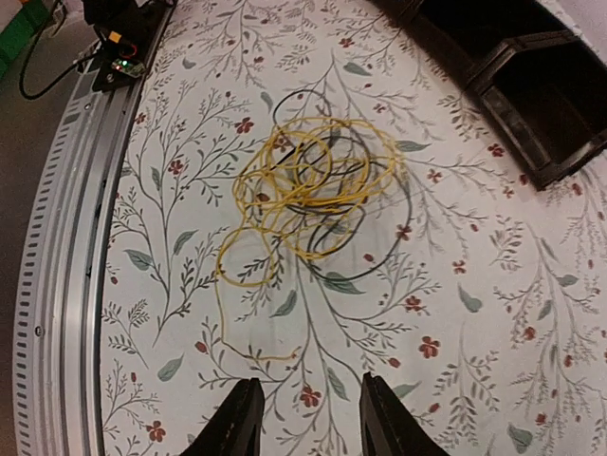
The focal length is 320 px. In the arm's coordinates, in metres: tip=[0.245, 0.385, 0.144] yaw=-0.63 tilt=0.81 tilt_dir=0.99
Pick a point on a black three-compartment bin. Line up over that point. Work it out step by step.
Black three-compartment bin: pixel (534, 78)
Going straight down, the gripper lands at: (319, 364)
Error right in the image: about 0.257 m
Error up in the image: about 0.264 m
Image right, in the arm's axes = (cos(yaw), sin(yaw)) = (cos(-0.63), sin(-0.63)) = (0.808, -0.589)
Image up, in the arm's axes = (-sin(yaw), cos(yaw)) = (0.589, 0.808)
Move = error right * image right + error up * image up = 0.257 * (0.808, -0.589) + 0.264 * (0.589, 0.808) = (0.363, 0.062) m
Goal = tip + move = (0.245, 0.385) + (0.363, 0.062) = (0.608, 0.447) m
Length of the move = sqrt(0.363^2 + 0.062^2) = 0.368 m
Lined up before the move (within 0.02 m)? 0.368 >= 0.02, so no
